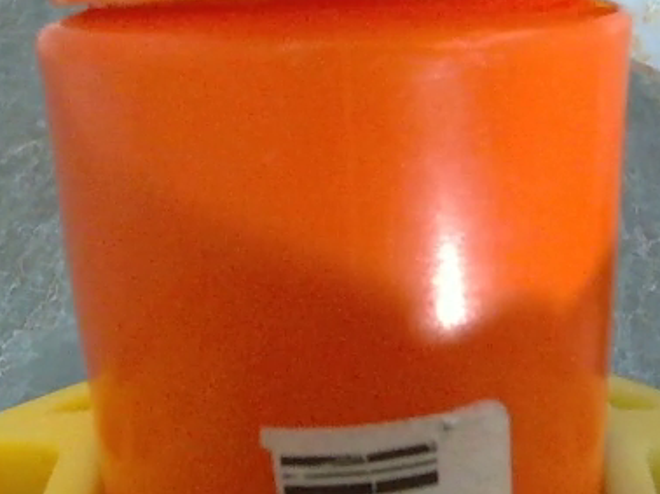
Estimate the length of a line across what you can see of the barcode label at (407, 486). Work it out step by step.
Real size: about 1.9 cm
Opposite edges: (278, 492), (510, 483)
Size in the image = sqrt((510 - 278)^2 + (492 - 483)^2) = 232 px
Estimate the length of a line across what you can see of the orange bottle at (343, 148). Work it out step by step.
Real size: about 4.8 cm
Opposite edges: (55, 148), (620, 148)
Size in the image = 620 - 55 = 565 px
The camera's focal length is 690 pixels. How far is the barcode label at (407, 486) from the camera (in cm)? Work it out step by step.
Distance from the camera = focal length * real size / size in the image = 690 * 1.9 / 232 = 5.7 cm
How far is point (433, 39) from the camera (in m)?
0.047
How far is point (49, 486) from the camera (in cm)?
6.3
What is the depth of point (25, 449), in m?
0.070
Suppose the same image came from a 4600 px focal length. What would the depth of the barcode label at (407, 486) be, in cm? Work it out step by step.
Distance from the camera = focal length * real size / size in the image = 4600 * 1.9 / 232 = 37.7 cm
